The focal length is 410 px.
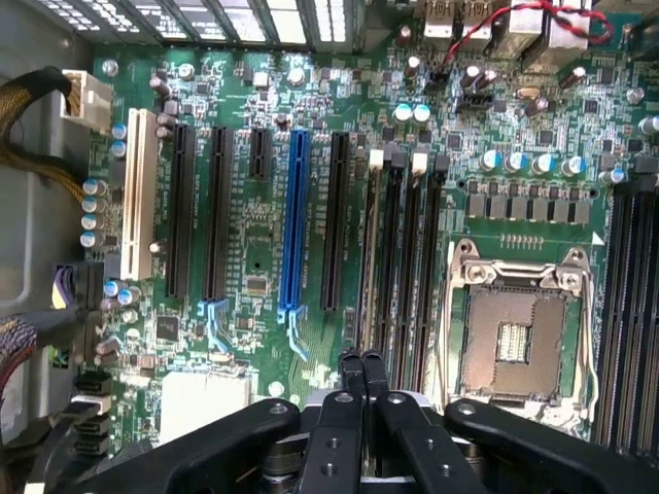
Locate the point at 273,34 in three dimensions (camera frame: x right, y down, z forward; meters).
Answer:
(-0.027, -0.106, 0.197)

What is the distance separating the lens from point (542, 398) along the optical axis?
8.18 inches

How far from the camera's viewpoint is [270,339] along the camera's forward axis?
0.713 feet

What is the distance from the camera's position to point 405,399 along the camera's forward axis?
4.48 inches

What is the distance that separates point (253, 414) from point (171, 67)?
191 millimetres

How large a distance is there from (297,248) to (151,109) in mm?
109

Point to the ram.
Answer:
(370, 237)

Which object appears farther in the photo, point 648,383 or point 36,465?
point 648,383

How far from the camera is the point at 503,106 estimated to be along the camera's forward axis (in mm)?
205

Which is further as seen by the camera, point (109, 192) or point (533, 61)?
point (109, 192)

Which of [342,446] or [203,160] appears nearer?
[342,446]

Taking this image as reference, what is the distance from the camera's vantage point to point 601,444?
20.6 cm

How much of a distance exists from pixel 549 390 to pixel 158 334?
209mm

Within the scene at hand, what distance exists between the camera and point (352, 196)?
8.33 inches

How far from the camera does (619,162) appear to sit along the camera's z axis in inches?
8.02

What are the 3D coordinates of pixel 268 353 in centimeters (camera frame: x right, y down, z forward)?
(-3.2, 5.5, 21.8)

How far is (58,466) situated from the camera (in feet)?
0.671

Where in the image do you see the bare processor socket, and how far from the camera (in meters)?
(515,333), 0.208 meters

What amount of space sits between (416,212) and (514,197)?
2.00 inches
